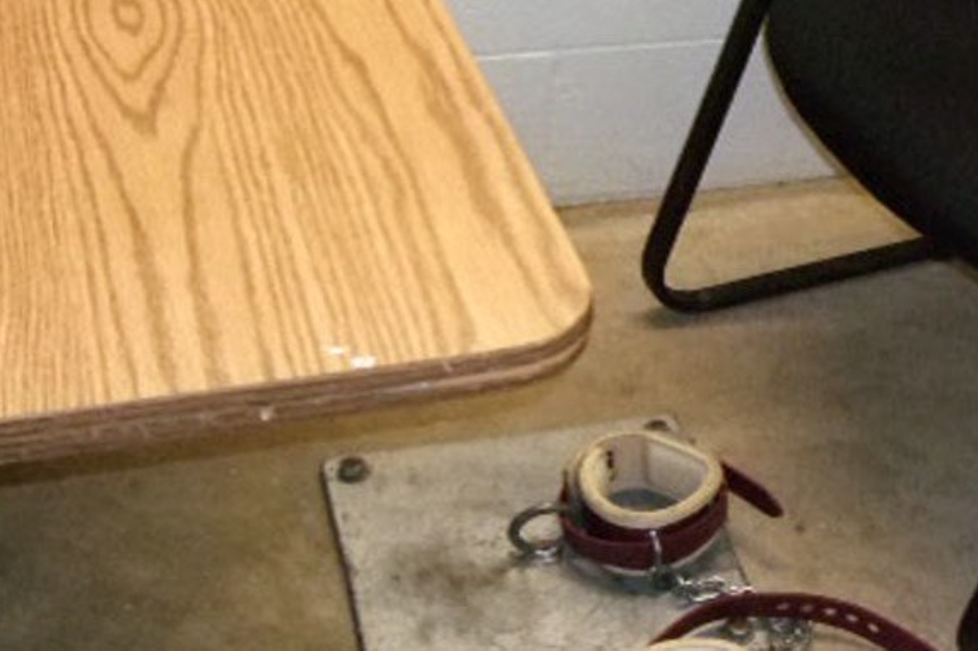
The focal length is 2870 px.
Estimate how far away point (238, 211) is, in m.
1.268
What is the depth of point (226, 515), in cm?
200.3
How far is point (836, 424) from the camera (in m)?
2.156
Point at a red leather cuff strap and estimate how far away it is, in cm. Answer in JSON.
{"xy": [667, 537], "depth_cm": 194.5}
